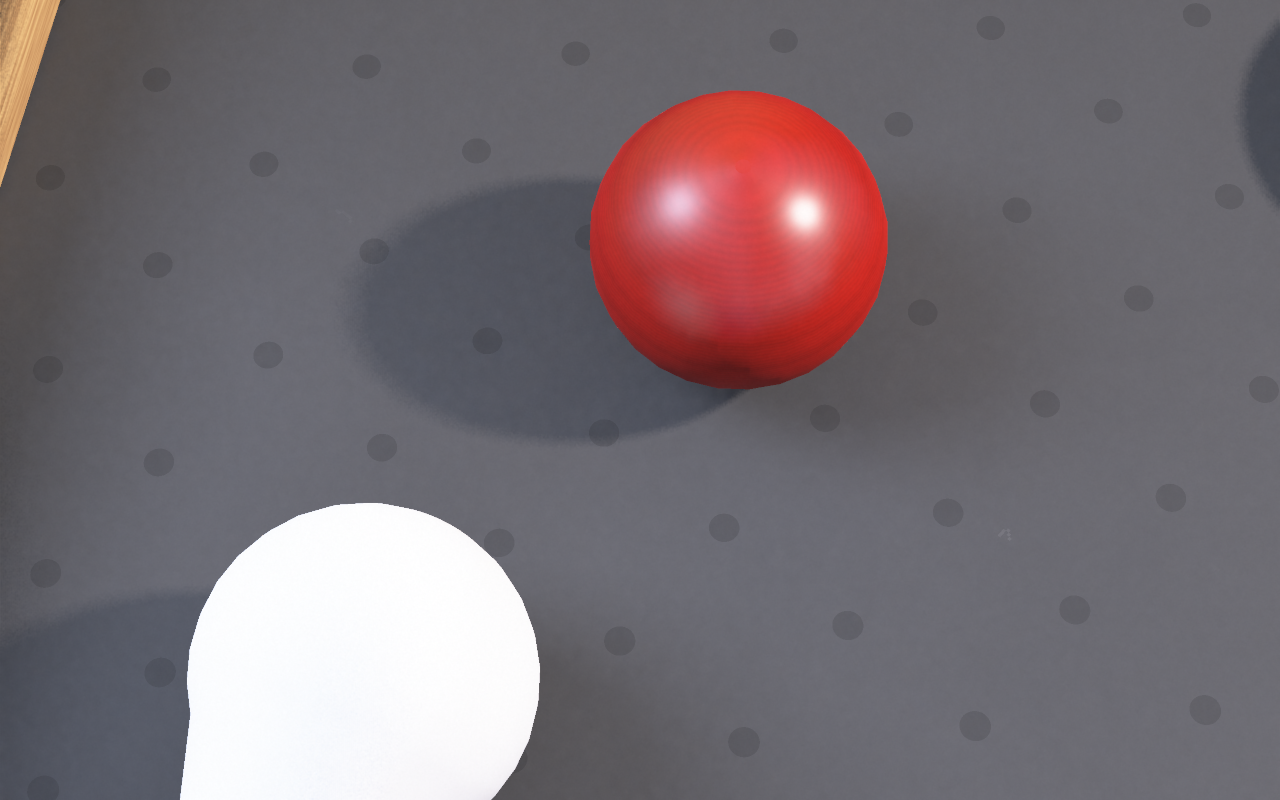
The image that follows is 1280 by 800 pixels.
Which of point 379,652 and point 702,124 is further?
point 702,124

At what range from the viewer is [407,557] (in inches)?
15.15

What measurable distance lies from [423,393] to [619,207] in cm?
4.7

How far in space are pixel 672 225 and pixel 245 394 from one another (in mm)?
74

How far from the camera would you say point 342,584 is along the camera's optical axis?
38.1 cm

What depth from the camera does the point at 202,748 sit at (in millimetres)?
384

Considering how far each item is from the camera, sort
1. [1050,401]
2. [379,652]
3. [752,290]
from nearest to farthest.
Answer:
[379,652] → [752,290] → [1050,401]

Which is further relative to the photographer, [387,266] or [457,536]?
[387,266]

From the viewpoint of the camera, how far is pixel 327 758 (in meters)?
0.377

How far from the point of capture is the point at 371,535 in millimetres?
387

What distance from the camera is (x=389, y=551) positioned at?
385 mm

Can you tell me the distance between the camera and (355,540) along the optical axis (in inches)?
15.19

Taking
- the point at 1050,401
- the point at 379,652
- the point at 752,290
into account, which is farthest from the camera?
the point at 1050,401

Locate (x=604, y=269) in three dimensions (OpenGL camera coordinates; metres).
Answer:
(-0.005, 0.018, -0.422)

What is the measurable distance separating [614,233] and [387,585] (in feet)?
0.217

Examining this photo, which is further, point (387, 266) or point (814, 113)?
point (387, 266)

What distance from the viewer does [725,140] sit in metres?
0.413

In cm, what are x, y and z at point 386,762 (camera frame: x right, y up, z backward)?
(-3.2, -4.6, -37.8)

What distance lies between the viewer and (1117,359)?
0.446m

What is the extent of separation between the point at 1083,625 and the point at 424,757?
103 millimetres

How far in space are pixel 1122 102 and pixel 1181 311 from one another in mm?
37

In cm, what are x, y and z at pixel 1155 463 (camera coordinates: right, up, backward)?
(7.6, -0.9, -43.9)

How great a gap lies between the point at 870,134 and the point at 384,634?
129 millimetres
